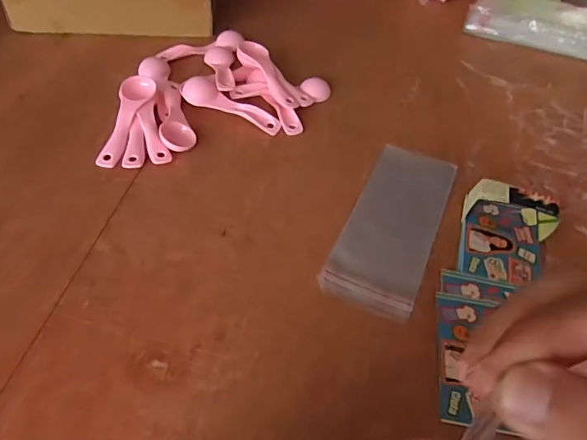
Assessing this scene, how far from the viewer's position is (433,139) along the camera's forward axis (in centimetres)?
48.9

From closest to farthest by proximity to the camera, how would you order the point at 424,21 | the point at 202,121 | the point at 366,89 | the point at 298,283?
1. the point at 298,283
2. the point at 202,121
3. the point at 366,89
4. the point at 424,21

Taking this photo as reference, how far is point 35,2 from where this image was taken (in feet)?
1.847

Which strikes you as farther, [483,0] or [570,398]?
[483,0]

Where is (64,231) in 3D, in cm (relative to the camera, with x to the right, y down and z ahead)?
(-19.0, 0.9, 37.7)

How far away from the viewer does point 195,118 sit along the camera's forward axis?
0.479 metres

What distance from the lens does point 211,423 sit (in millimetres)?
289

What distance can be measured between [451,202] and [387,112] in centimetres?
13.7

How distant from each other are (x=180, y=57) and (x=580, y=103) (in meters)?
0.470

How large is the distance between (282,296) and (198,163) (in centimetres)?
16.8

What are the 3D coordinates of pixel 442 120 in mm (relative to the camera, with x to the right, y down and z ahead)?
(160, -107, 509)

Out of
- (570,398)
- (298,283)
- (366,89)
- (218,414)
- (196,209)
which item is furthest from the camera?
(366,89)

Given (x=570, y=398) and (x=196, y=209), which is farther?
(x=196, y=209)

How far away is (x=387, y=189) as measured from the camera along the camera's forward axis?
43.3 centimetres

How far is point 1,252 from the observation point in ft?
1.192

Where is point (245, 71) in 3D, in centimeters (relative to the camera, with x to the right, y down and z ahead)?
(-5.7, -17.5, 54.5)

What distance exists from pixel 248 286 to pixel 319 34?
390 millimetres

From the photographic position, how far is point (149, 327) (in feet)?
1.074

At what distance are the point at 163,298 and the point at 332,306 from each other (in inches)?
4.95

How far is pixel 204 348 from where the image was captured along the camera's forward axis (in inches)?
12.61

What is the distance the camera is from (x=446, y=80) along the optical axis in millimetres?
561

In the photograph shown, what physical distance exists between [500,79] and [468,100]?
0.072m

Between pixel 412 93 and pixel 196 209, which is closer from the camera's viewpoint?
pixel 196 209
